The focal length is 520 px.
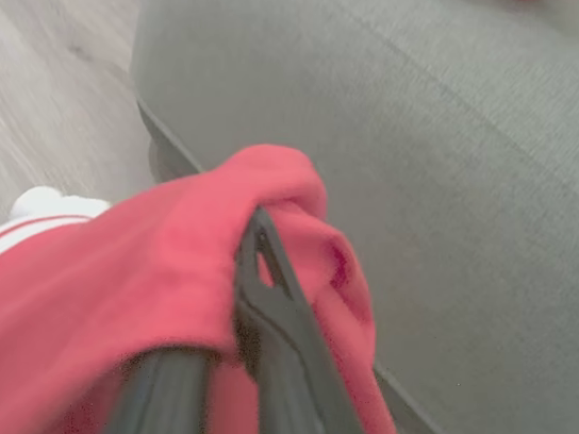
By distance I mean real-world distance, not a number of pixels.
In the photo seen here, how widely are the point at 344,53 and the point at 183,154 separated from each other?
0.735ft

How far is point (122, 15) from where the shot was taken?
79.7 cm

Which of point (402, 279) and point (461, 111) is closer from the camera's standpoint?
point (461, 111)

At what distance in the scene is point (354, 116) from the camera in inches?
15.11

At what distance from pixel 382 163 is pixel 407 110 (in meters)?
0.043

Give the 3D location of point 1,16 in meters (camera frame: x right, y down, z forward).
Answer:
(-0.422, -0.293, 0.702)

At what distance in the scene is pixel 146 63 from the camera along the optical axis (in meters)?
0.515

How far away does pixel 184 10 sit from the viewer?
1.480 feet

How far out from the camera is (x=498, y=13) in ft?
1.297

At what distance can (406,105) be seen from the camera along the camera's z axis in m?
0.364

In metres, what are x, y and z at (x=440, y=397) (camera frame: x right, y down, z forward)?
(0.118, 0.142, 0.442)

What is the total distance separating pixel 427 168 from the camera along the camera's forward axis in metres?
0.368

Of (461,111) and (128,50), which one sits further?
(128,50)

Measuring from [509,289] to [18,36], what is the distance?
0.696m

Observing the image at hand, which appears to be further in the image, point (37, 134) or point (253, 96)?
point (37, 134)

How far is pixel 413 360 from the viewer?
1.443 feet

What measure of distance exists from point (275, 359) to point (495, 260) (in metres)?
0.321

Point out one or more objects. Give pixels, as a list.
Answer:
- cloth (69, 302)
